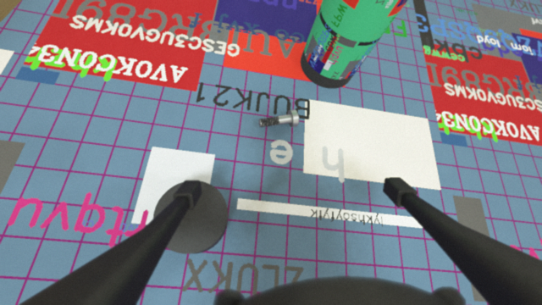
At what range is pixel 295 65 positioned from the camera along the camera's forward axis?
255 millimetres

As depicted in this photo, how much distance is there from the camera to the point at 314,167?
8.55 inches

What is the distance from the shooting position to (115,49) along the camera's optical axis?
22.7 centimetres

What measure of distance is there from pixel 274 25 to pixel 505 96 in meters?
0.277

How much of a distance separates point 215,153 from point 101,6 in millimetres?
188

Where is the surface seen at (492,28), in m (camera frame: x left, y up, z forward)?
(-0.296, 0.166, 0.335)

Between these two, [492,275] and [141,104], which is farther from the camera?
[141,104]

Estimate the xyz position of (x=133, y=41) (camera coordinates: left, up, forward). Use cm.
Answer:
(12.8, 10.4, 23.4)

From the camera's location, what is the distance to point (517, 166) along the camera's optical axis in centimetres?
25.5

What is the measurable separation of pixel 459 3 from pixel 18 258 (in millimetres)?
531

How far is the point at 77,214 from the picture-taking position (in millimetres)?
174

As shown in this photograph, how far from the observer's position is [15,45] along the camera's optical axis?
21.3 centimetres

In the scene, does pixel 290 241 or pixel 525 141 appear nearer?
pixel 290 241

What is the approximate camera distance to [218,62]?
0.241 m

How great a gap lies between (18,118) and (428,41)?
41.2cm

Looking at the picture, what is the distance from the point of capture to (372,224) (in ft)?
0.678

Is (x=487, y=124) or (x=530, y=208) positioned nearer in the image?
(x=530, y=208)
